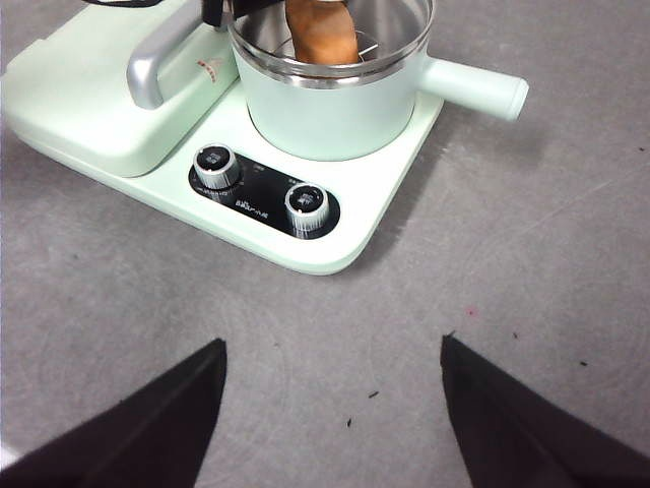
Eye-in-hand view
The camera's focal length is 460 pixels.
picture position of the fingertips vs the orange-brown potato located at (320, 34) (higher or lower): lower
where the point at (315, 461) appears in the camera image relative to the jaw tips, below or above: below
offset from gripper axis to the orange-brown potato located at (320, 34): 0.010 m to the left and 0.093 m up
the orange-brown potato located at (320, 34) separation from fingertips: 0.289 m
